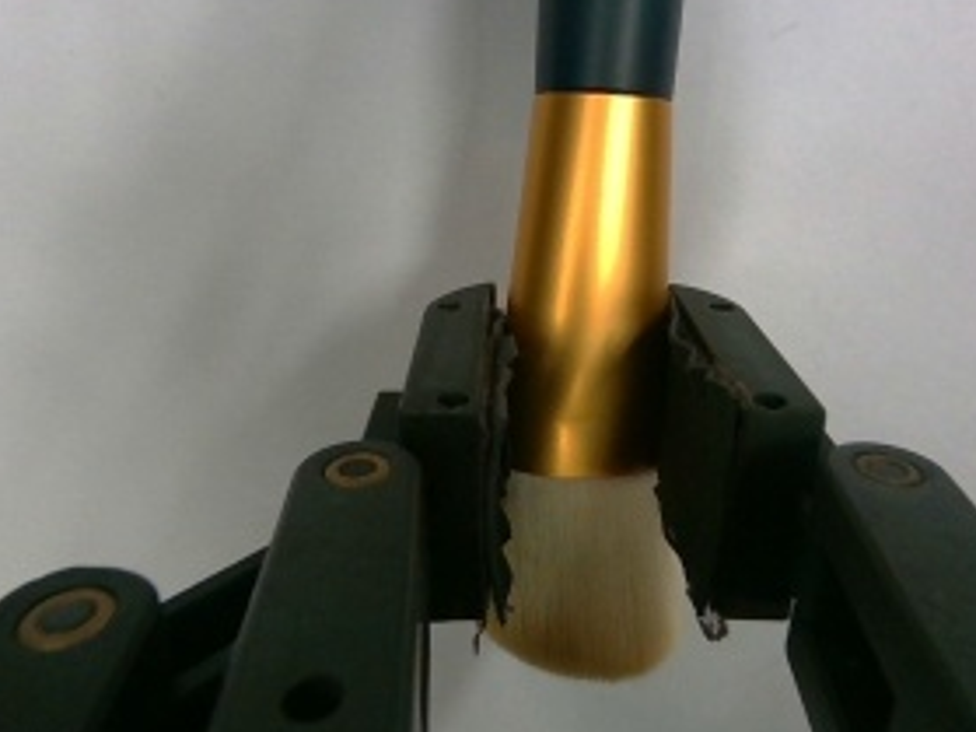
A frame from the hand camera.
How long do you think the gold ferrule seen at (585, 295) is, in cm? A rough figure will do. 5 cm
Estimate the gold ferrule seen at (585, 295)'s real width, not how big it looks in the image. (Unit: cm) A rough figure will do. 2 cm
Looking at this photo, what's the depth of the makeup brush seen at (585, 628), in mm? 95 mm
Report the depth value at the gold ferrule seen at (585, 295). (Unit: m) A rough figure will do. 0.09 m
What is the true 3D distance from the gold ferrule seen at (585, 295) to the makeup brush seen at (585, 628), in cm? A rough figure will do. 4 cm
